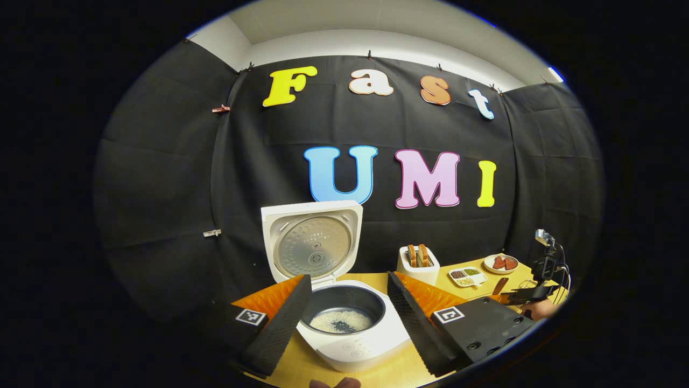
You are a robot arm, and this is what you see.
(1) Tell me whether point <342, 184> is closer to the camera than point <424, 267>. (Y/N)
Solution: N
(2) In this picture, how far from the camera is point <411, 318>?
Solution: 7.5 centimetres
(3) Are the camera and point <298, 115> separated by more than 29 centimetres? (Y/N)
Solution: Y
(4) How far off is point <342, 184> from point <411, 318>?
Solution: 69.6 centimetres
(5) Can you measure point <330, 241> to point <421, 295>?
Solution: 32.5 centimetres
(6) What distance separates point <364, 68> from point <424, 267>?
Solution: 110.8 centimetres
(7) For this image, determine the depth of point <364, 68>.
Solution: 70.2 centimetres
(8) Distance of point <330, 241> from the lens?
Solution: 40.3 centimetres
